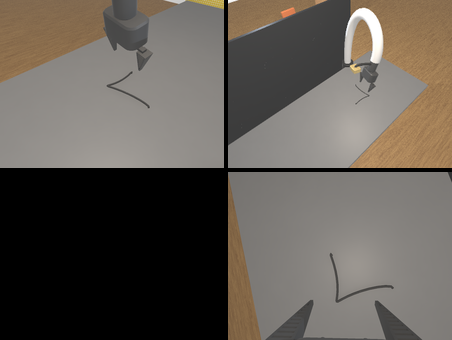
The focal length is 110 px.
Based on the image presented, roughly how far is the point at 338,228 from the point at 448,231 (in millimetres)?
236

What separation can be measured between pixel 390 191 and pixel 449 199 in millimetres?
122

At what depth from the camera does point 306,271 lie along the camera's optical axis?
26.3cm

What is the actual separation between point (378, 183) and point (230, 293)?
1415 mm

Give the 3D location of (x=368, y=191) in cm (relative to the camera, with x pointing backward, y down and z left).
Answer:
(-25.3, -15.4, -6.7)

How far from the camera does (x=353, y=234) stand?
0.828 ft

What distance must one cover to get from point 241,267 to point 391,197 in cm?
128.6

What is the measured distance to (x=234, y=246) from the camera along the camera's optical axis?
100.6 cm

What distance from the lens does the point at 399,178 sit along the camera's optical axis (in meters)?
0.245

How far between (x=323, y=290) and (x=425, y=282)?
0.224m

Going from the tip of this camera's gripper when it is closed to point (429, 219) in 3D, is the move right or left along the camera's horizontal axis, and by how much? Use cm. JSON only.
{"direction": "right", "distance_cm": 18.9}

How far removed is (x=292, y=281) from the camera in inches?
10.48

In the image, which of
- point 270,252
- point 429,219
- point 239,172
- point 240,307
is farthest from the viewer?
point 240,307

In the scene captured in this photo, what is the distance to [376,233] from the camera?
24.6cm

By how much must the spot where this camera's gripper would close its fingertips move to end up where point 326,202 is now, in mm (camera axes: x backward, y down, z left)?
(-108, -200, 38)

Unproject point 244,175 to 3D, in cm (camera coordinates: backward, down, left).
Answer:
(-30.3, -22.8, 27.0)

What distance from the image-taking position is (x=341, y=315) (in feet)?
0.808

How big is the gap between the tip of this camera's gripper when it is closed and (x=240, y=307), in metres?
1.274

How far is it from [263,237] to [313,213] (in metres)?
0.148

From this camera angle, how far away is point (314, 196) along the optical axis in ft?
0.888

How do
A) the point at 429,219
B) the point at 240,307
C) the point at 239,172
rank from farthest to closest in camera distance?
the point at 240,307
the point at 239,172
the point at 429,219

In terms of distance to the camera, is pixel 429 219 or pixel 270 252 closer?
pixel 429 219

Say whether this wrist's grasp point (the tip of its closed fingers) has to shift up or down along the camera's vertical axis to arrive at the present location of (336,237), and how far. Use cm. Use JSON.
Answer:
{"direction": "up", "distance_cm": 11.2}

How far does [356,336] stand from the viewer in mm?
239

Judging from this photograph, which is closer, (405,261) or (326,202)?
(405,261)

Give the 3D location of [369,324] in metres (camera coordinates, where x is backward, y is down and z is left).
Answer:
(-0.237, 0.152, -0.065)

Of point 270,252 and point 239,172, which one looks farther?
point 239,172
